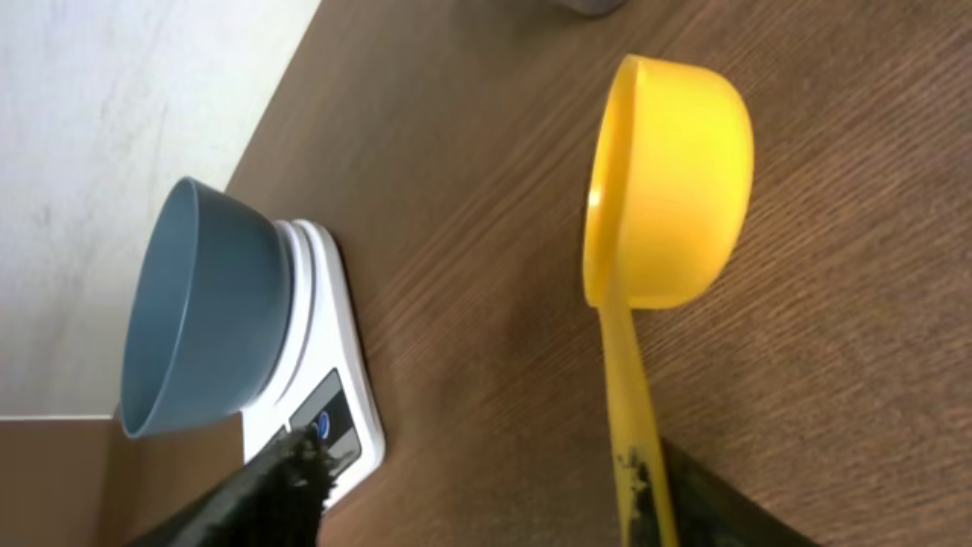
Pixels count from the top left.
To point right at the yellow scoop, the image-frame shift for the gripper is up.
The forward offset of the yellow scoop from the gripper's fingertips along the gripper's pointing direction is 4.6 centimeters.
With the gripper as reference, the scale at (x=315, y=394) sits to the left.
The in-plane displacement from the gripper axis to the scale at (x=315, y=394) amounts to 10.4 centimeters to the left and 12.4 centimeters down.
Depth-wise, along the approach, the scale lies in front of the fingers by 17.4 centimeters.
